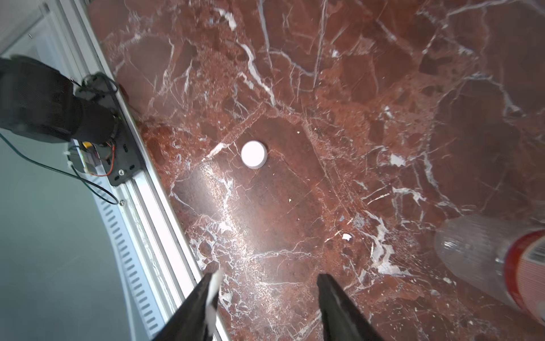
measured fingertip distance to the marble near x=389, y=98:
0.29 metres
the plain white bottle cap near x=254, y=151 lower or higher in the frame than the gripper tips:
higher
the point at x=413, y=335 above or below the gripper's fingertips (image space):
below
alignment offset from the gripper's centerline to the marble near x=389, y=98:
right by 0.17 metres, then up by 0.05 metres
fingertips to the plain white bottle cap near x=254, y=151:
0.22 metres
